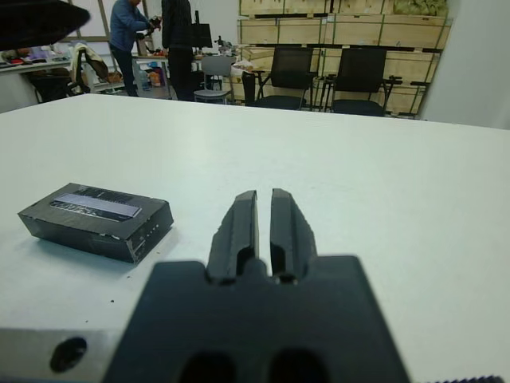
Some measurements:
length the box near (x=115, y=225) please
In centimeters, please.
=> 12.6 cm
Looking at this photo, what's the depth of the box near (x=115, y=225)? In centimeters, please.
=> 19.0 cm
